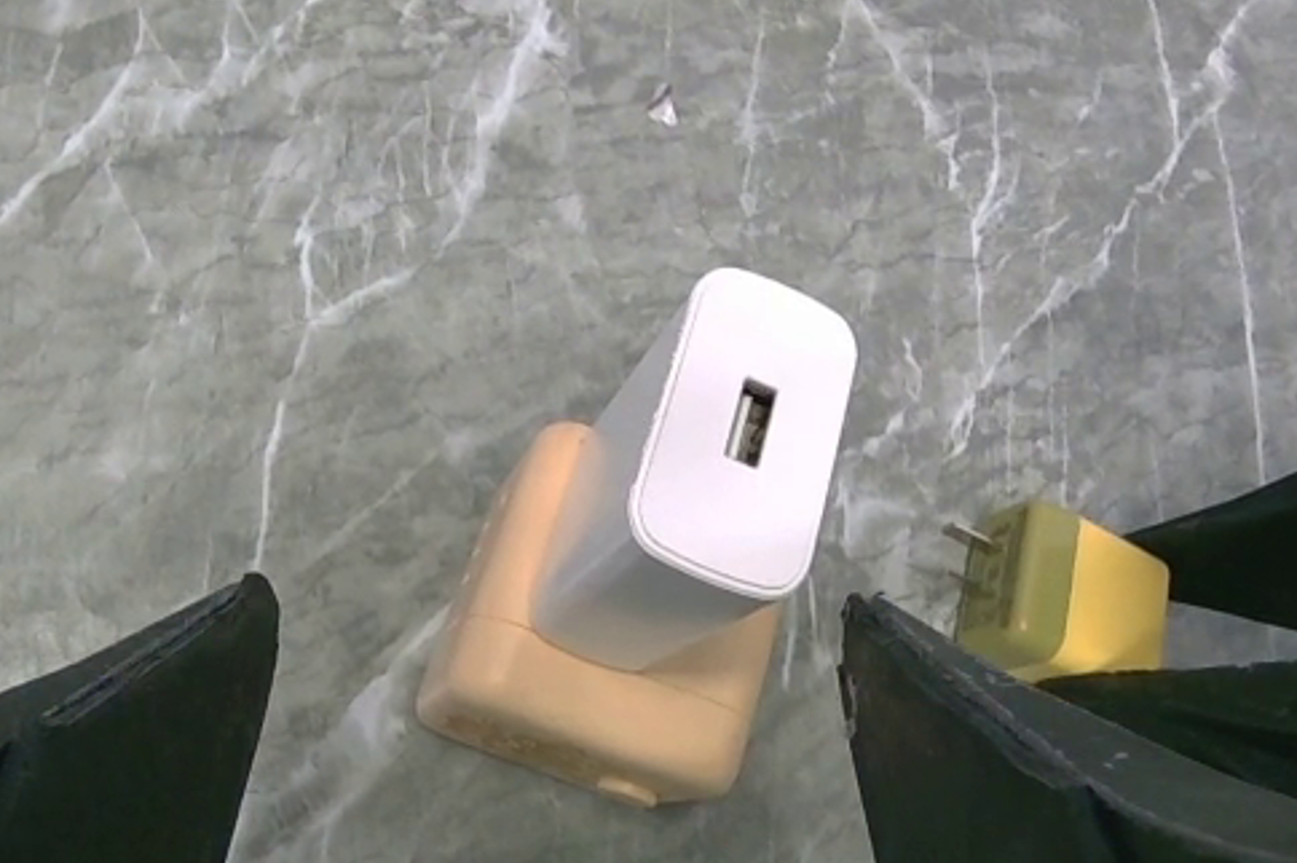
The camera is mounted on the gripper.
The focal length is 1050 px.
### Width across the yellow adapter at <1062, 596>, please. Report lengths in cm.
Best guess: 5.0 centimeters.

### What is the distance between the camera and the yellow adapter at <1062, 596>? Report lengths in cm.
Roughly 25.6 centimeters.

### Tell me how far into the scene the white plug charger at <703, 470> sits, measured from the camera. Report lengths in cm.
13.6 centimeters, roughly.

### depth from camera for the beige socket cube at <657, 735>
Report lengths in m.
0.186 meters, roughly.

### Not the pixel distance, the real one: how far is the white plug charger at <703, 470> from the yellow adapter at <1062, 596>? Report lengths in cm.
Around 15.9 centimeters, point to point.

